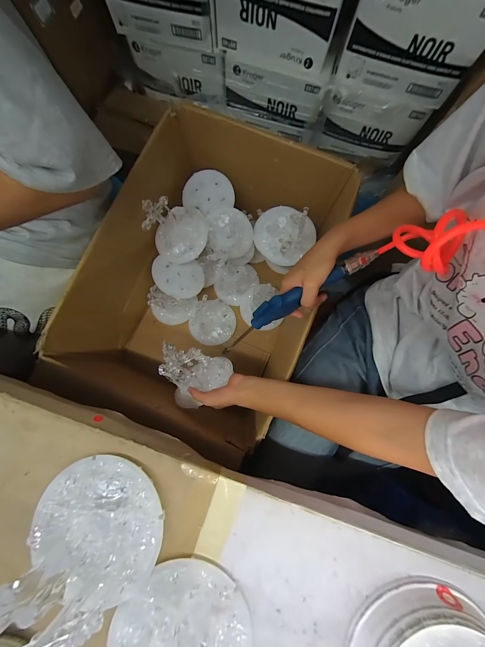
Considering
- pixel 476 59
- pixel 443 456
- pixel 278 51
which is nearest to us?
pixel 443 456

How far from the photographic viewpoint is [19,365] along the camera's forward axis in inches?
22.44

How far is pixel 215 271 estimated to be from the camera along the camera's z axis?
2.430 feet

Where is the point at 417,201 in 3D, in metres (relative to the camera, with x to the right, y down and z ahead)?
(0.234, -0.164, 0.339)

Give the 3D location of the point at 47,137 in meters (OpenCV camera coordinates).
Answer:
(-0.212, -0.201, 0.274)

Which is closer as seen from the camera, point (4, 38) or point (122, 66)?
point (4, 38)

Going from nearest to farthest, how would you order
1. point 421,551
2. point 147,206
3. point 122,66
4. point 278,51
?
point 421,551, point 147,206, point 278,51, point 122,66

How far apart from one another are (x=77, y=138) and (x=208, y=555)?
0.48 m

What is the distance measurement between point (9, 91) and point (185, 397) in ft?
1.49

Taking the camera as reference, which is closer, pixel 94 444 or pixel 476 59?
pixel 94 444

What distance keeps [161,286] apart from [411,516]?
2.642ft

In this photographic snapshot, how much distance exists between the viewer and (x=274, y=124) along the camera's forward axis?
106.4 centimetres

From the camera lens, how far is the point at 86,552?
232 mm

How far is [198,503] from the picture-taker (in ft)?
0.88

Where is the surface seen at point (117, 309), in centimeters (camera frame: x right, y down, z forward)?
(-31.2, -3.6, 63.3)

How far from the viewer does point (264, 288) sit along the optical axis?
0.67 meters

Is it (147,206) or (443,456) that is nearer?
(443,456)

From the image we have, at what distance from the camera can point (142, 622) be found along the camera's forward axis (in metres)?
0.23

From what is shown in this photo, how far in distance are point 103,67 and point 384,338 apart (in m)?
1.51

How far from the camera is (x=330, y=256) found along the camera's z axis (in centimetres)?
34.4

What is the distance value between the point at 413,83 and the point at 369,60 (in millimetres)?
162

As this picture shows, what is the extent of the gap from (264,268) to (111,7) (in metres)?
1.11

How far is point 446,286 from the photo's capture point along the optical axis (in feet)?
1.07
